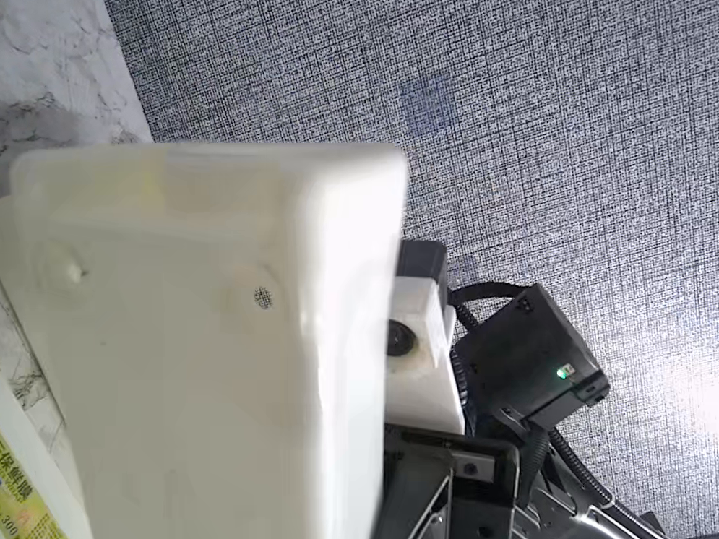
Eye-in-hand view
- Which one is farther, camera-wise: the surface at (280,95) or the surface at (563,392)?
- the surface at (280,95)
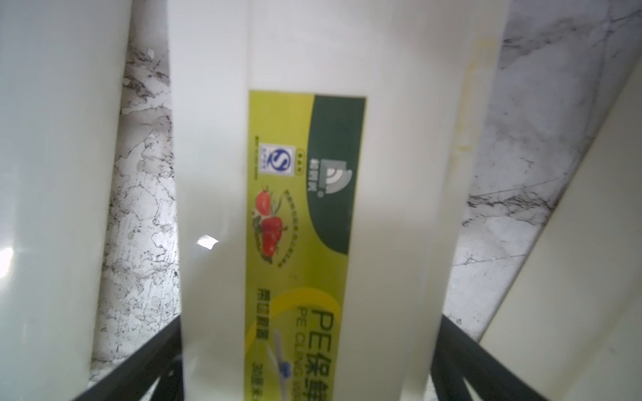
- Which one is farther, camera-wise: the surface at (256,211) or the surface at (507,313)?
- the surface at (507,313)
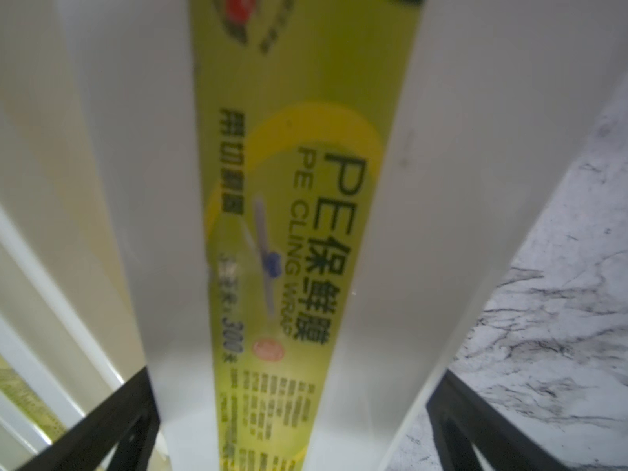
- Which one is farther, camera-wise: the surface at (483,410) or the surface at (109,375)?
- the surface at (109,375)
